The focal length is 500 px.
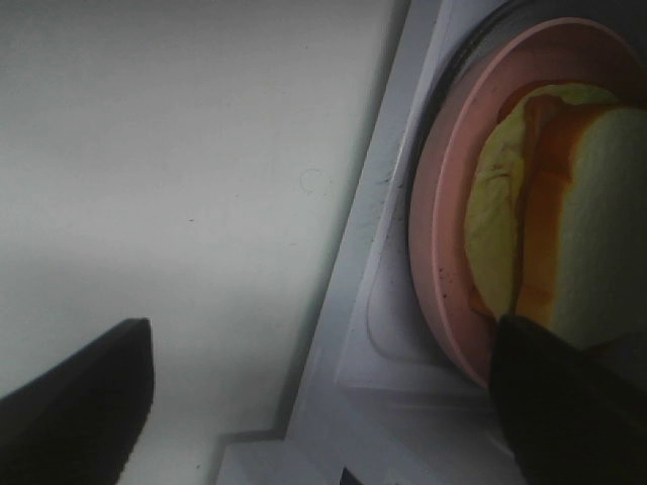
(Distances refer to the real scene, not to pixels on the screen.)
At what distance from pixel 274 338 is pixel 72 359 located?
204 millimetres

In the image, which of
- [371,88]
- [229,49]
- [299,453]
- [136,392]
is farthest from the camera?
[371,88]

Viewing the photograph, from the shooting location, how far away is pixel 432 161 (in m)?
0.256

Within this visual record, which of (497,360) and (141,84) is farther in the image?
(141,84)

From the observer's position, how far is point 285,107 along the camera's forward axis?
0.913 feet

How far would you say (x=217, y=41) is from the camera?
25.7cm

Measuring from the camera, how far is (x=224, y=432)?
0.945 feet

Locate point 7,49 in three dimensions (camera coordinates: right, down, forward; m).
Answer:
(-0.133, -0.073, 0.215)

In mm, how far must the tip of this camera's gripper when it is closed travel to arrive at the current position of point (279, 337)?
181

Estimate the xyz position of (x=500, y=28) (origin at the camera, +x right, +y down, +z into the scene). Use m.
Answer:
(0.104, -0.114, 0.299)

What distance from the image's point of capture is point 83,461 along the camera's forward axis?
0.087 metres

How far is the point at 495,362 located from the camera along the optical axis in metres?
0.120

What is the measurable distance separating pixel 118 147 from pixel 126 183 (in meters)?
0.017

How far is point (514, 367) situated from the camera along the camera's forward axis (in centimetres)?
10.9

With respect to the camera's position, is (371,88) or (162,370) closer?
(162,370)

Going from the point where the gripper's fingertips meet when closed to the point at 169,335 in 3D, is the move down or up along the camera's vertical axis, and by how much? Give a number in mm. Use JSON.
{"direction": "down", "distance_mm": 28}

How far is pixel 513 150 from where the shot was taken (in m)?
0.291

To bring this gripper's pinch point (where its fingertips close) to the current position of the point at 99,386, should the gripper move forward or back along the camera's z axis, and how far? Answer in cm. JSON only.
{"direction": "back", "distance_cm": 2.8}

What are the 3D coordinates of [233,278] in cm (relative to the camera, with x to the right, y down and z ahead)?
(-4.9, 3.1, 27.7)

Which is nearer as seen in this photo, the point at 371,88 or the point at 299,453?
the point at 299,453

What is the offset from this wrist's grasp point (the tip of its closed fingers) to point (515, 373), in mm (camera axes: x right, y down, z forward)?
(41, 1, -11)

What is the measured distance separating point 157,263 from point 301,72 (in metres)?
0.128

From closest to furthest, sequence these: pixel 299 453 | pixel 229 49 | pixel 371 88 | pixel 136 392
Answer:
pixel 136 392 < pixel 299 453 < pixel 229 49 < pixel 371 88

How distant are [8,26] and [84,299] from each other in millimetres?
124

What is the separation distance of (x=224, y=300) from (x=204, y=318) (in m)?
0.014

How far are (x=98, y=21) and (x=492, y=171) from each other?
0.706 ft

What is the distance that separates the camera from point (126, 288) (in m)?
0.250
